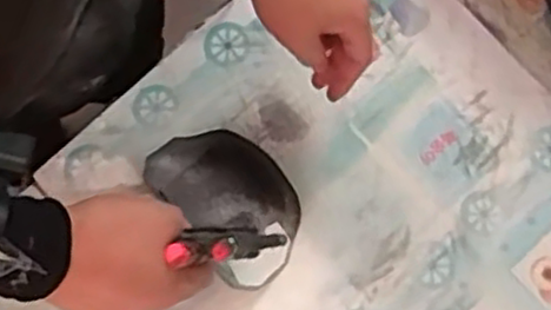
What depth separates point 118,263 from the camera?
0.495 m

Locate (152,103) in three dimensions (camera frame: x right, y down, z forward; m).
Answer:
(-0.109, -0.046, 0.713)

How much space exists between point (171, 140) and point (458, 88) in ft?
0.850

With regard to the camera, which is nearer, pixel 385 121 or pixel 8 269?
pixel 8 269

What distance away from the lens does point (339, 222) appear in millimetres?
710

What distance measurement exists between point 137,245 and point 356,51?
0.738 ft

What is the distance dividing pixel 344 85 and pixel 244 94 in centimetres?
11.7

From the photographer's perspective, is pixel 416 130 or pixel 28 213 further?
pixel 416 130

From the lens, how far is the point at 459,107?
0.733 meters

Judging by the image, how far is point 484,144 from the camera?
2.404ft

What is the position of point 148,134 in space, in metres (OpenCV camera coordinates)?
(-0.111, -0.018, 0.707)

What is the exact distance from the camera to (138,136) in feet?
2.321

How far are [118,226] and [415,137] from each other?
326 millimetres

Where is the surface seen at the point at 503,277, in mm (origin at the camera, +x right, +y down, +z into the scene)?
(195, 104, 719)

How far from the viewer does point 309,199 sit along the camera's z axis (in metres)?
0.709

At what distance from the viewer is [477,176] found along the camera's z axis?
2.395 ft

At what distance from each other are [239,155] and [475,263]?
0.733 ft

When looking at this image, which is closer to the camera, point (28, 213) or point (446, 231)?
point (28, 213)

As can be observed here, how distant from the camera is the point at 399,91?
733mm

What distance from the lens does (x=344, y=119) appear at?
2.382 feet

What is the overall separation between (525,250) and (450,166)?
96 millimetres
